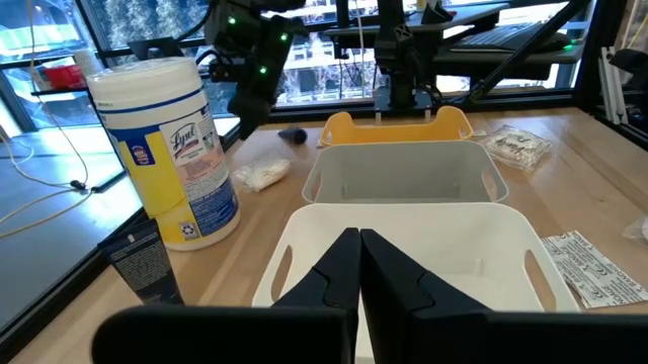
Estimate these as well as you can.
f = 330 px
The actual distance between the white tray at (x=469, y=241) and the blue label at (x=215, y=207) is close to 28.2 centimeters.
